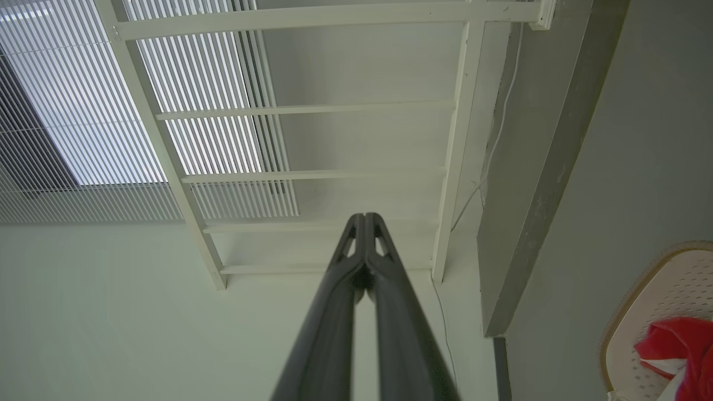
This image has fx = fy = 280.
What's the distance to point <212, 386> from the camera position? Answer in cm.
97.3cm.
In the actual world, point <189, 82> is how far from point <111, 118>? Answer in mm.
452mm.
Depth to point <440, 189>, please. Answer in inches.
42.5in.
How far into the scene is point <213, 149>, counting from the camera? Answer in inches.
36.4in.
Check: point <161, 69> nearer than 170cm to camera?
Yes.
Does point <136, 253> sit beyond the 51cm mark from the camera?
Yes.
